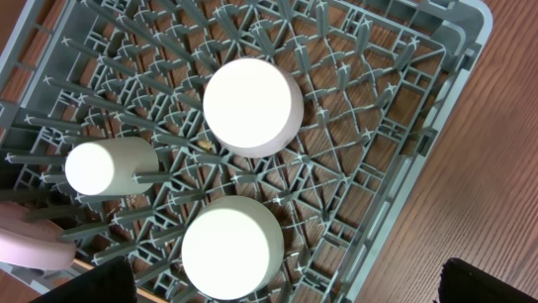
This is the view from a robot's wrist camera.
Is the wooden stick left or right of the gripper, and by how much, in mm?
left: 187 mm
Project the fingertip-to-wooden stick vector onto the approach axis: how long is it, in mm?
233 mm
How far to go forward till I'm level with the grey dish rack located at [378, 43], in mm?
372 mm
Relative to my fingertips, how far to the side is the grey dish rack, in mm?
right: 118 mm
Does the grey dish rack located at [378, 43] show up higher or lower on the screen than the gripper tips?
higher
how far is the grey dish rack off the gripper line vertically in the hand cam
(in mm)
up: 33 mm
